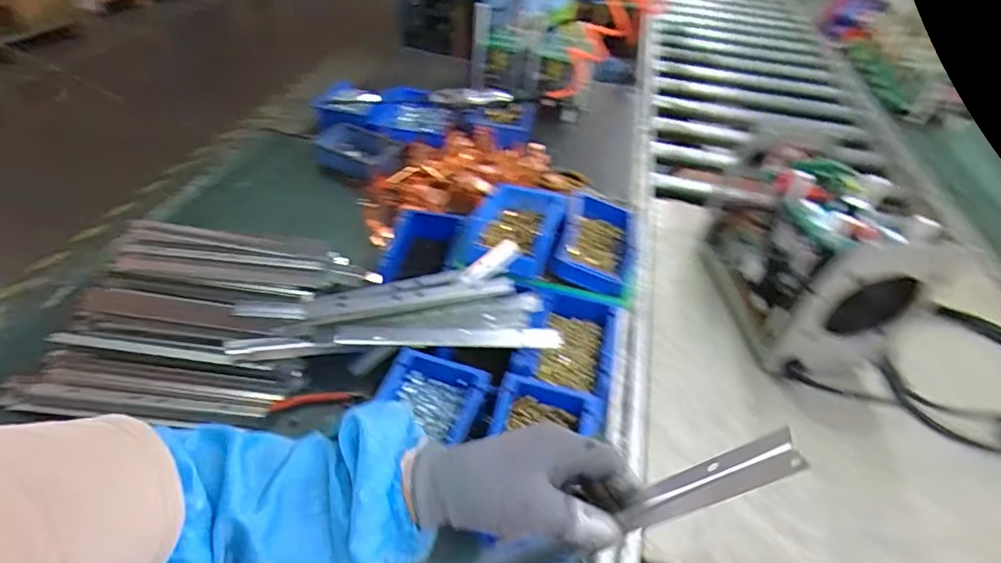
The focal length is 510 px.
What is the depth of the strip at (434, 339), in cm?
60.0
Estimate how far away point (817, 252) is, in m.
0.664
